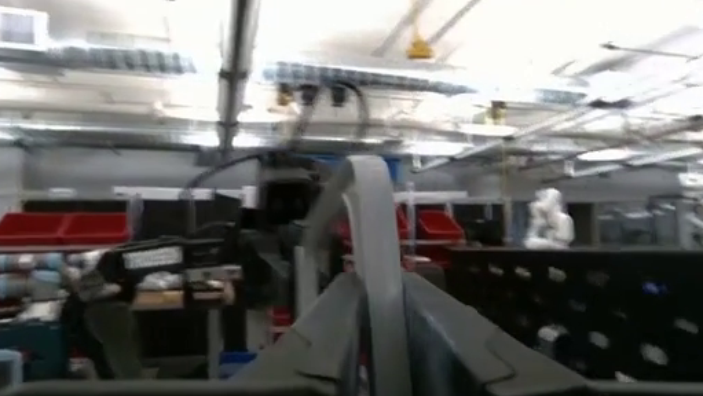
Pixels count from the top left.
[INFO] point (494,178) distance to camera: 18.3 ft.
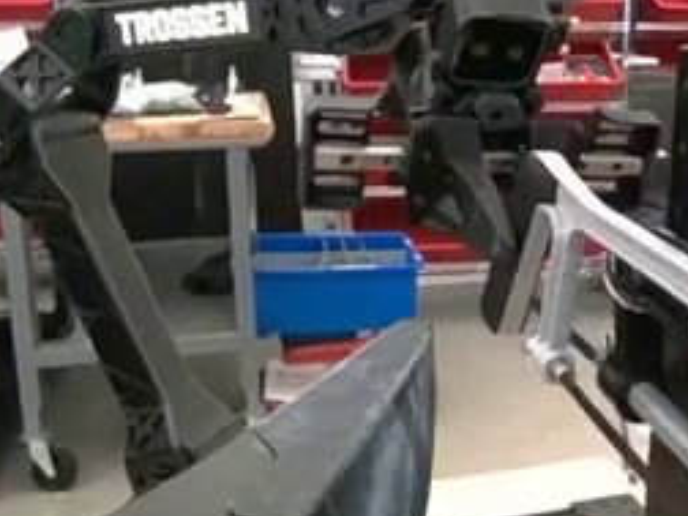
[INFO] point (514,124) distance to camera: 1.4 ft.
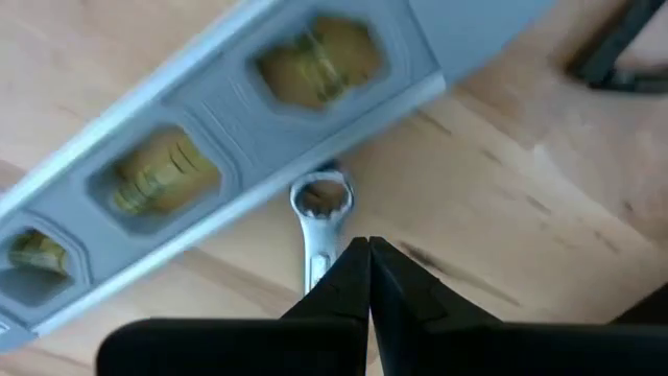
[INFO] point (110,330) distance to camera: 0.4 ft.
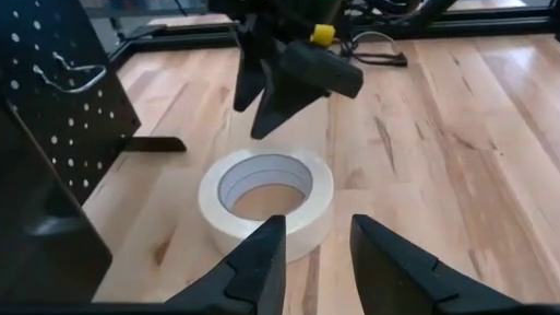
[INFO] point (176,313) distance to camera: 0.1 ft.
